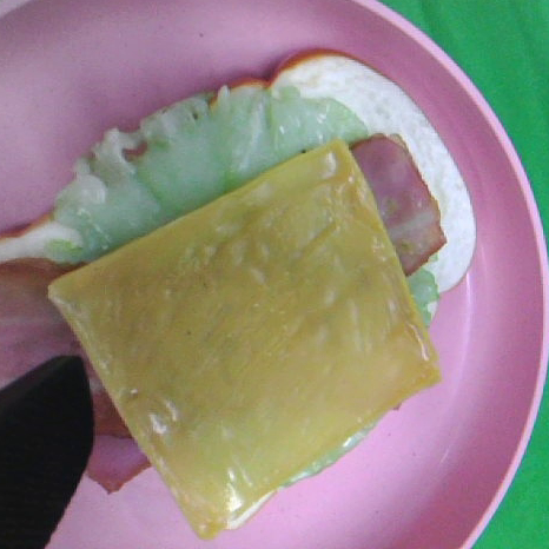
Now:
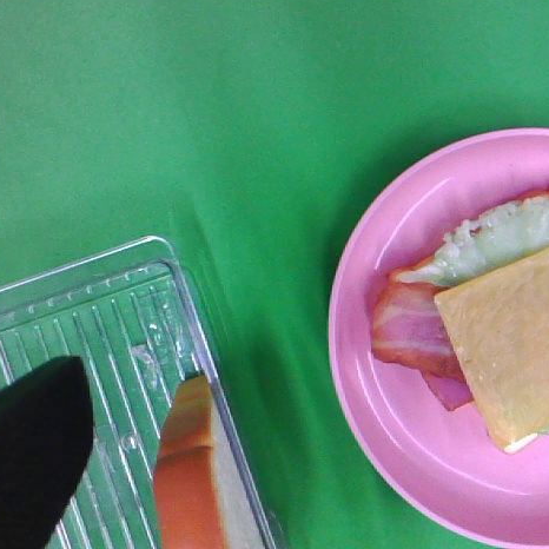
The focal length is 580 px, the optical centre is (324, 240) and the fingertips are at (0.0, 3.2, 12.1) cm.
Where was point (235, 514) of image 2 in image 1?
out of view
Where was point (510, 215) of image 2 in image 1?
[197, 117]
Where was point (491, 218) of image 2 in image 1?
[163, 125]
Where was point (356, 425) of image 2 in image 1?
out of view
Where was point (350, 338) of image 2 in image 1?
out of view
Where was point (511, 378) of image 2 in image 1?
[218, 412]
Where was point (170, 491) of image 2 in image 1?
out of view
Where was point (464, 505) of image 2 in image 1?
out of view
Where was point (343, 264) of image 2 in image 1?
out of view
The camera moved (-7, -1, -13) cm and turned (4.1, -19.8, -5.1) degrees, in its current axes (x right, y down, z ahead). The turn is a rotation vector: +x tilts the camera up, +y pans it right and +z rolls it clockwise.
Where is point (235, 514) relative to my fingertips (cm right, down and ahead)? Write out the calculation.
Same point in image 1: out of view, so can't triangulate
Estimated depth ≈ 22.3 cm
Right of the camera = (x − centre x) × depth ÷ focal length = (235 − 324) × 22.3 ÷ 580 = -3.4 cm
Down from the camera = (y − centre y) × depth ÷ focal length = (514 − 240) × 22.3 ÷ 580 = 10.5 cm
Offset = (right, down, depth) − fingertips = (-3.4, 10.5, 22.3) − (0.0, 3.2, 12.1) = (-3.4, 7.3, 10.2) cm
Between the fingers? no
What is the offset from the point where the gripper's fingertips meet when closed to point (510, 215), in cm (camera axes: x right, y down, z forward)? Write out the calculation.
Same point in image 1: (197, 117)
Lens distortion: small
Corrected for the turn = (197, 117) rotated by (-4.1, 19.8, 5.1) degrees = (409, 160)
Parallax in x = 409 − 510 = -101 px
Pixels from centre = 409 − 324 = 85 px
Depth = (focal length × move right − pixels from centre × move ahead) ÷ parallax = (580 × (-7) − 85 × (-13)) ÷ (-101) = (-4060 − (-1105)) ÷ (-101) = -2955 ÷ (-101) = 29.3 cm
Right of the camera = (x − centre x) × depth ÷ focal length = (510 − 324) × 29.3 ÷ 580 = 9.4 cm
Down from the camera = (y − centre y) × depth ÷ focal length = (215 − 240) × 29.3 ÷ 580 = -1.3 cm
Offset = (right, down, depth) − fingertips = (9.4, -1.3, 29.3) − (0.0, 3.2, 12.1) = (9.4, -4.5, 17.2) cm
Between the fingers? no
